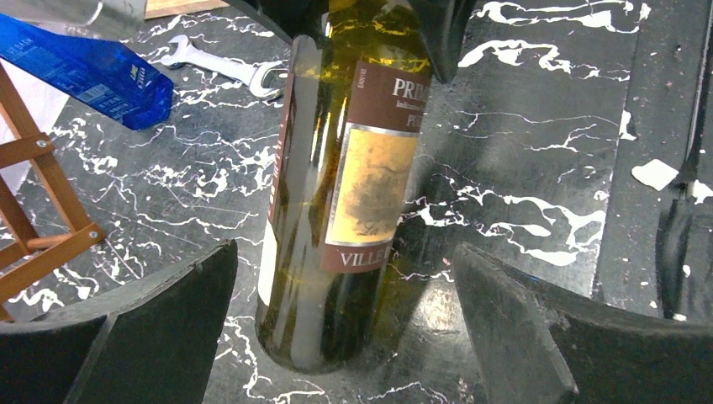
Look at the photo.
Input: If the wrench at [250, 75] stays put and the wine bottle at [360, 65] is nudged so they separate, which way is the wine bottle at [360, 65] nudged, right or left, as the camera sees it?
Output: Right.
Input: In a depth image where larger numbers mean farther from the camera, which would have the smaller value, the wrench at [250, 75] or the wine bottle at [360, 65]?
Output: The wine bottle.
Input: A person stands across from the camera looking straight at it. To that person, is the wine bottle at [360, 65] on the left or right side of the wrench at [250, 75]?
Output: Left.
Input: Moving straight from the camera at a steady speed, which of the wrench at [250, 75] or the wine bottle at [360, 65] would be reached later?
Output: The wrench.
